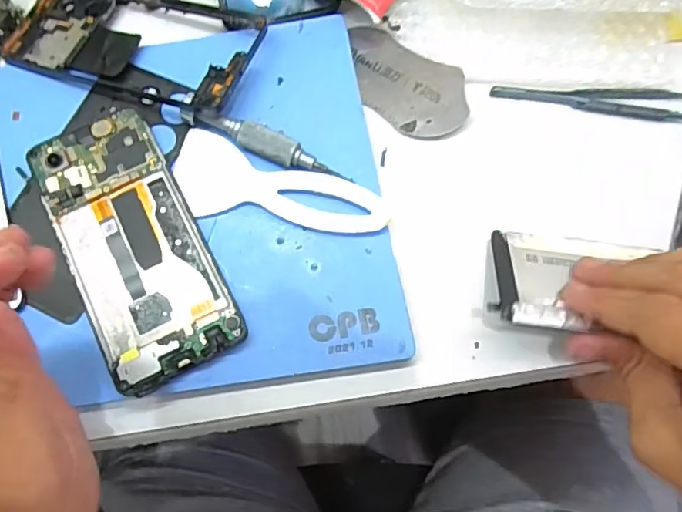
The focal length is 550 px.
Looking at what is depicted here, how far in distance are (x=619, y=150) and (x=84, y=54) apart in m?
0.332

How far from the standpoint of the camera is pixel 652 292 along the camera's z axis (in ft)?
0.834

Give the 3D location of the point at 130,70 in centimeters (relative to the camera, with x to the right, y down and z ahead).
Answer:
(-13.4, -11.7, 33.3)

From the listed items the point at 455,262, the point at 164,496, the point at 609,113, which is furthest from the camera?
the point at 164,496

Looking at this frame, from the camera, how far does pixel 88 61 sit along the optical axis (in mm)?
331

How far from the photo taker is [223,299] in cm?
28.7

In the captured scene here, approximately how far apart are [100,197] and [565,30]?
30.0 centimetres

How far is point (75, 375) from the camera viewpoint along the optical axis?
27.3cm

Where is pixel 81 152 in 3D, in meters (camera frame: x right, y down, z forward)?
(-0.153, -0.061, 0.306)

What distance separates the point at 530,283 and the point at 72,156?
263mm

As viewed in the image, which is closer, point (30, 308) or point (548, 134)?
point (30, 308)

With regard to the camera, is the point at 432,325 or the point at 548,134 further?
the point at 548,134

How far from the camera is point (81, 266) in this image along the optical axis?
28.5 centimetres

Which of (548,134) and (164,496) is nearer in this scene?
(548,134)

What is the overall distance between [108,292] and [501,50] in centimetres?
27.7

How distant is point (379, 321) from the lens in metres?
0.295

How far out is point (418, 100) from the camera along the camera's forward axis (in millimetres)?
345

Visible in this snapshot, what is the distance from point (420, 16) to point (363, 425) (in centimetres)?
80.2

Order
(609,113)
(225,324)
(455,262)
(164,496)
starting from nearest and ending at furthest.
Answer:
(225,324), (455,262), (609,113), (164,496)

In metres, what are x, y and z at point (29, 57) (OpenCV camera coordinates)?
(-0.202, -0.128, 0.333)

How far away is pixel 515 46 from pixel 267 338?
236 mm

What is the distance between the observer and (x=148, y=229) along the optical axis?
29.8cm

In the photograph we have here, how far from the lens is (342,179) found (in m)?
0.313
